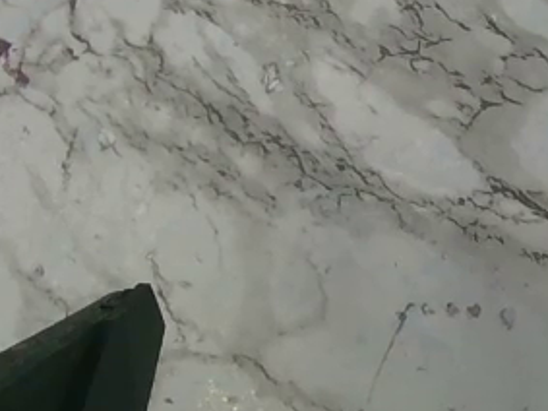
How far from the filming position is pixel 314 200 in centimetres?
27.4

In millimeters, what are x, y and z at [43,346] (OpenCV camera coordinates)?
(-32, 20, 115)

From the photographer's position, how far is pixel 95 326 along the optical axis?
12.3 cm

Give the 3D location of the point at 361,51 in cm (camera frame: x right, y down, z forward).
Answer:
(3.2, -5.6, 27.6)

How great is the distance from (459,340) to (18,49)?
0.208m

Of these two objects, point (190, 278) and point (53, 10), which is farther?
point (53, 10)

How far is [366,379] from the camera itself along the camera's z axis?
0.852 ft

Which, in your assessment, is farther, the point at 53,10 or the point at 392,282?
the point at 53,10

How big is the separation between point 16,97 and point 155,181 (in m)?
0.071

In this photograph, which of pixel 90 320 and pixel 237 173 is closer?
pixel 90 320

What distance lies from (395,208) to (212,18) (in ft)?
0.338

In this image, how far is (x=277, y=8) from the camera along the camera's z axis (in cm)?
28.9

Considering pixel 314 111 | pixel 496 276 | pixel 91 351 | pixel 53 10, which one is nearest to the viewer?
pixel 91 351

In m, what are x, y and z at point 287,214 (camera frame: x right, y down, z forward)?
(0.006, 0.003, 0.277)

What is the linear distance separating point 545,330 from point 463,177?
5.9cm

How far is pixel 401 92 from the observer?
269 mm

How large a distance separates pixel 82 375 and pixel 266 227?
0.164 metres

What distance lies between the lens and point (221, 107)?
290 millimetres

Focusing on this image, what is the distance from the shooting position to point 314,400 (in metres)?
0.265

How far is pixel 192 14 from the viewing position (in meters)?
0.300

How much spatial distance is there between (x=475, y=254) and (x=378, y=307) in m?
0.038

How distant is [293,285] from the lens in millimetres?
273

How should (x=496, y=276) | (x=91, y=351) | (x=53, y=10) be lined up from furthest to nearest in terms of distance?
(x=53, y=10) > (x=496, y=276) > (x=91, y=351)
